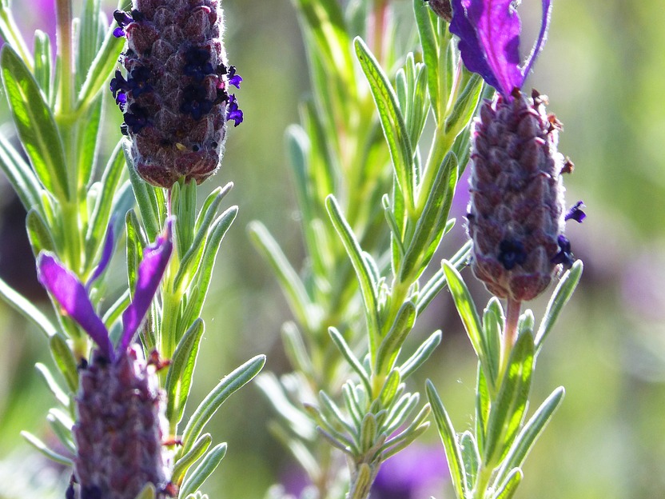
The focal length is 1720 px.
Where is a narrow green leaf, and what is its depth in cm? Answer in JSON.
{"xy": [388, 118], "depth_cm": 20.1}
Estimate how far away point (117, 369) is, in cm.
18.1
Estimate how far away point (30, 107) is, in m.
0.206
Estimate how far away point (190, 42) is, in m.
0.192
